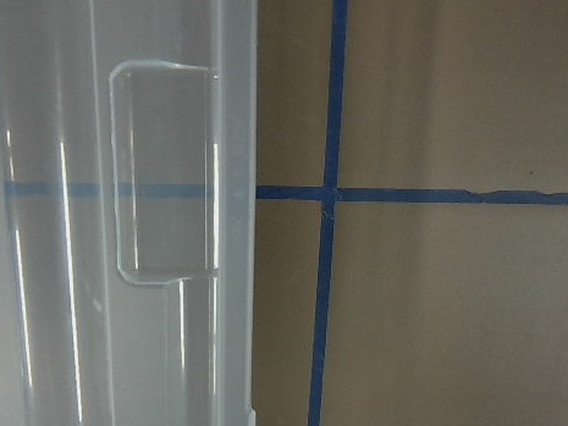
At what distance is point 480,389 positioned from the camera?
472 mm

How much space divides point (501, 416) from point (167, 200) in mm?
329

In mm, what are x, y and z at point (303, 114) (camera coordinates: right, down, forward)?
(14, -70, 410)

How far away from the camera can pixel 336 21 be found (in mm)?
400

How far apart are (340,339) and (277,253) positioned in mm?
88

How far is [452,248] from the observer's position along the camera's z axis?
443mm

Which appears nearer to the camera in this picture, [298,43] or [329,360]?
[298,43]

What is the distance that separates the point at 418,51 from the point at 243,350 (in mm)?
256

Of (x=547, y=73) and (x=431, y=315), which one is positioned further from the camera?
(x=431, y=315)

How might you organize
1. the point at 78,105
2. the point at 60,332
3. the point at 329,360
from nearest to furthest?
the point at 78,105 < the point at 60,332 < the point at 329,360

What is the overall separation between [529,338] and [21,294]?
0.401 metres

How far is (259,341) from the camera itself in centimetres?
44.2

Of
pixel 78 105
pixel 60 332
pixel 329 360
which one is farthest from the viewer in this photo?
pixel 329 360

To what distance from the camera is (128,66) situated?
1.280 feet

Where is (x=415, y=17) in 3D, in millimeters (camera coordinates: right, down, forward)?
(90, -134, 405)

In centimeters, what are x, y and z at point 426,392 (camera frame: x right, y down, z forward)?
(11.7, 14.8, 46.7)

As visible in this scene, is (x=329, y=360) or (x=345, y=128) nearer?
(x=345, y=128)

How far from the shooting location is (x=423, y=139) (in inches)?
16.67

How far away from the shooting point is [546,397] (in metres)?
0.480

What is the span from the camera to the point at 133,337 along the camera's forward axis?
430 mm

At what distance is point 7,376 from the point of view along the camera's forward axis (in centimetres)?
42.5

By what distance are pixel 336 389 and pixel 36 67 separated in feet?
1.085

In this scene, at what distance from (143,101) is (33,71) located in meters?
0.076
